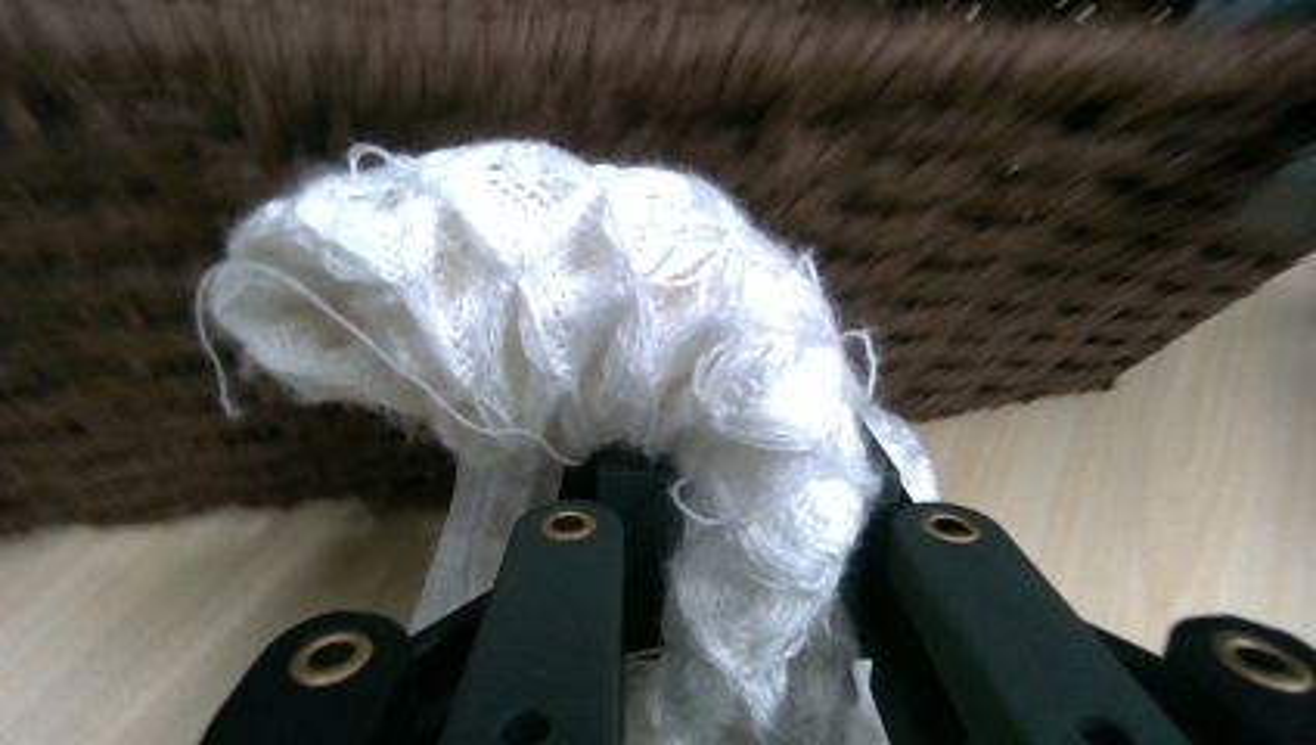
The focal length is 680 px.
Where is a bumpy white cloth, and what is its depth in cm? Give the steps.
Pixel: (522, 296)
Edge pixels: (351, 167), (837, 587)
Apparent size = sqrt((837 - 351)^2 + (587 - 167)^2) = 642 px
Real size: about 6.5 cm
Depth = focal length * real size / apparent size = 680 * 6.5 / 642 = 6.9 cm
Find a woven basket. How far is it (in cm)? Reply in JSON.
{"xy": [1007, 166], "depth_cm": 11.1}
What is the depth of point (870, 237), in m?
0.119
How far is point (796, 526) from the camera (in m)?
0.067
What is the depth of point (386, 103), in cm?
6.1
